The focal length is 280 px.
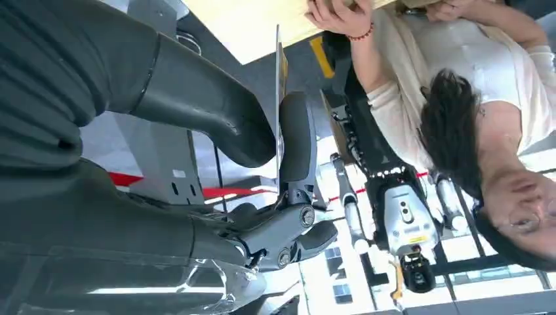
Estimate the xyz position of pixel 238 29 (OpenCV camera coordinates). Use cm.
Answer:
(-7.9, -25.7, 56.0)

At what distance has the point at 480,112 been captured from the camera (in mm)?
673

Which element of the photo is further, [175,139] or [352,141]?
[352,141]

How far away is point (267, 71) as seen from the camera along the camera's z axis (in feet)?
6.80

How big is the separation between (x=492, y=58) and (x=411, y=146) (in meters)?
0.28

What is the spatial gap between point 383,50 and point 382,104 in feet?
0.49

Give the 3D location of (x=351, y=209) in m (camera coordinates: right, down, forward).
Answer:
(0.455, 0.313, 1.772)

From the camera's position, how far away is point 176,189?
3.391 ft

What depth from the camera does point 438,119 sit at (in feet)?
2.22

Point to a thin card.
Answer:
(279,98)

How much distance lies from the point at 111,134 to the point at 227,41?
7.155ft

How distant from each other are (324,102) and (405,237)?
1457 mm

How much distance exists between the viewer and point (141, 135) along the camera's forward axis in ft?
3.44

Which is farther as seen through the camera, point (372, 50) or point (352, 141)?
point (352, 141)

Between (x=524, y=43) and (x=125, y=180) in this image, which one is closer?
(x=524, y=43)

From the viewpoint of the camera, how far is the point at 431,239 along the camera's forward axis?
1.65 meters

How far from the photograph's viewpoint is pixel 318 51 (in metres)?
1.98

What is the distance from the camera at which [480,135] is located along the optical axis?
2.190 ft
